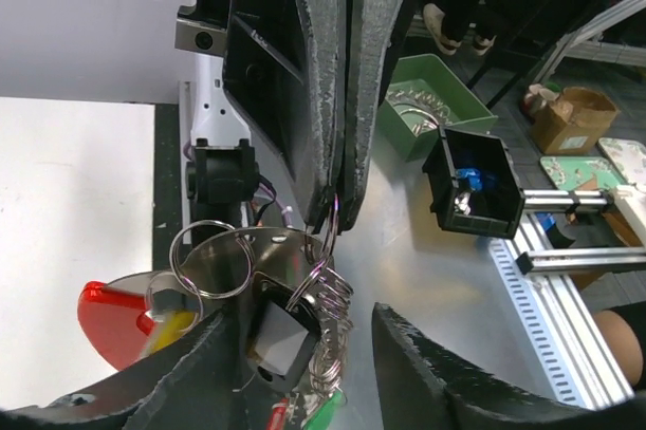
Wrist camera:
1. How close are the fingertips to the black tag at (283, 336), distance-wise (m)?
0.017 m
